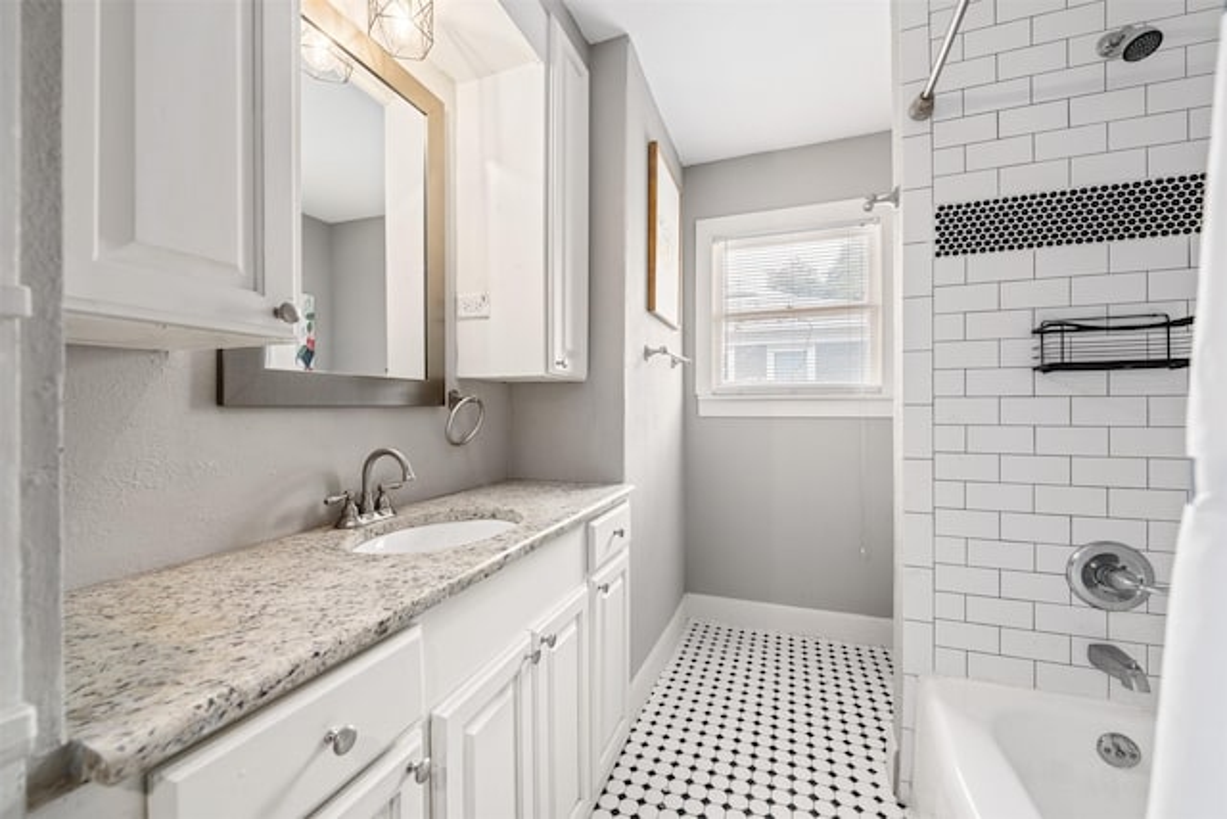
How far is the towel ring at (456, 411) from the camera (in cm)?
167.5
